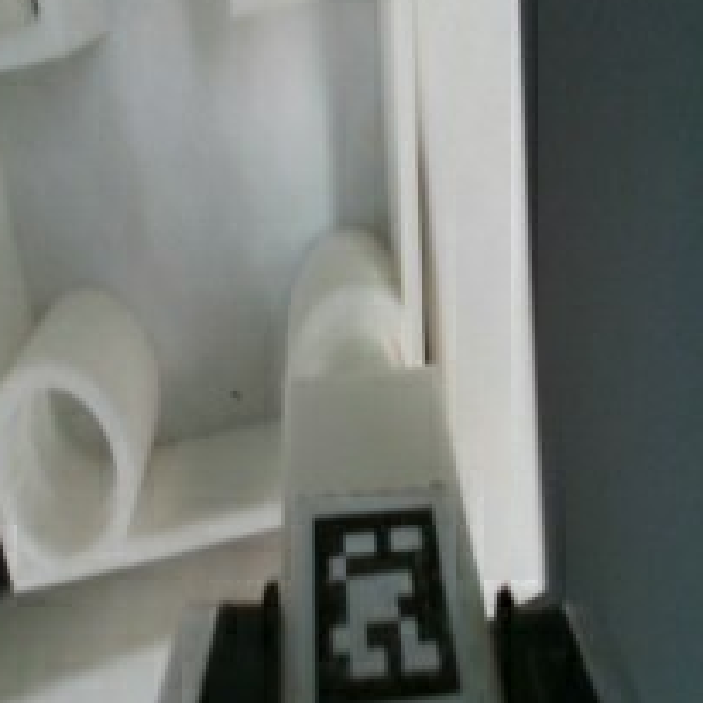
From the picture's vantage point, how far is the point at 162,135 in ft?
0.433

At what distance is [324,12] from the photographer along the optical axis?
0.419 feet

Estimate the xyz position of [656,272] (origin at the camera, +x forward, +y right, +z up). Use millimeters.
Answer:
(153, 86, 13)

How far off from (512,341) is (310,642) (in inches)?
2.80

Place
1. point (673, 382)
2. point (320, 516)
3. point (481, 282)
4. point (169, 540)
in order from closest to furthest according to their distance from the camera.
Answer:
point (320, 516), point (481, 282), point (169, 540), point (673, 382)

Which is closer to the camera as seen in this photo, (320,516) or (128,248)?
(320,516)

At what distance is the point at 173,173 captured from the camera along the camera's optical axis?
0.134 metres

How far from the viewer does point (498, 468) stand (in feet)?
0.428

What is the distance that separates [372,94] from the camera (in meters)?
0.132

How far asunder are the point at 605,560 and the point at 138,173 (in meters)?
0.154

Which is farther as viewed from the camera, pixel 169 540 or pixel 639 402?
pixel 639 402

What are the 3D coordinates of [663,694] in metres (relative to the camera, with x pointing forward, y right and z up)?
(0.192, 0.111, -0.069)

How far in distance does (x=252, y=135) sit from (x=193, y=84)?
1.5 cm

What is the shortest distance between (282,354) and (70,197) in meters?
0.057

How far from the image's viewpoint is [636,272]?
0.501 ft

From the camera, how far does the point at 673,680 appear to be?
0.191 m

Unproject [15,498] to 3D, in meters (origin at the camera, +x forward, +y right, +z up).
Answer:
(0.130, -0.081, -0.020)

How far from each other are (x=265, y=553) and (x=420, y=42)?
79 millimetres

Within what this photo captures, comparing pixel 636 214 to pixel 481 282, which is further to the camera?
pixel 636 214

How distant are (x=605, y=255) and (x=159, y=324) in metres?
0.122

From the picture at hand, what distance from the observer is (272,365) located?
0.484 feet

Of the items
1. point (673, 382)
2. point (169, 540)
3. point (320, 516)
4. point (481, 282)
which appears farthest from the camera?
point (673, 382)

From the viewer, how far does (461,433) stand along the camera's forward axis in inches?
5.03
